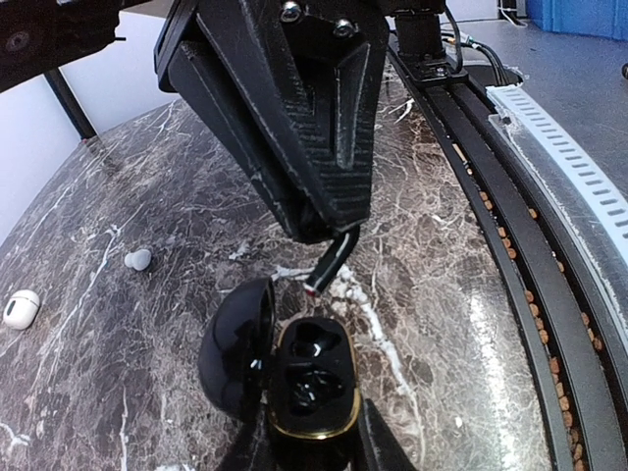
Input: what is distance of pixel (58, 440) to the camera
Output: Pixel (58, 440) lies at roughly 16.7 centimeters from the camera.
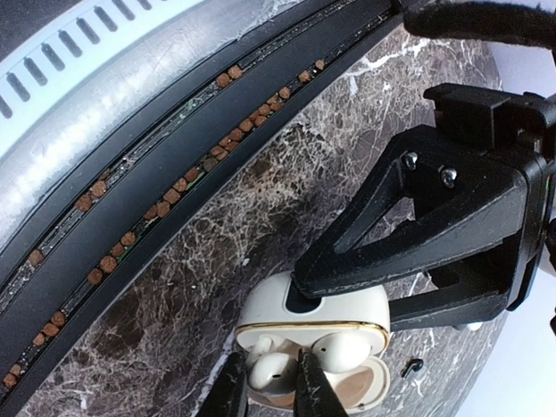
Input: what is distance of pixel (332, 54) to the camera
Output: Pixel (332, 54) lies at roughly 19.6 centimeters from the camera.
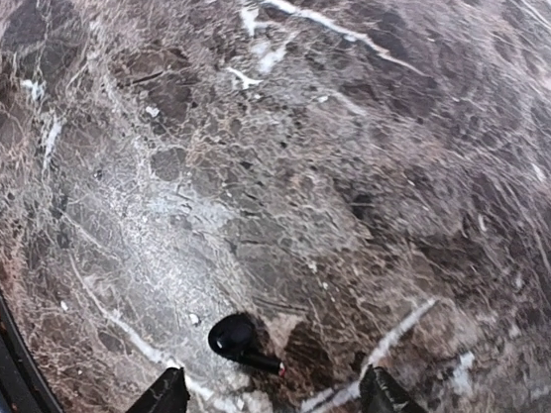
Input: what is distance of pixel (488, 210) to the camera
Output: Pixel (488, 210) lies at roughly 12.3 centimeters from the camera.
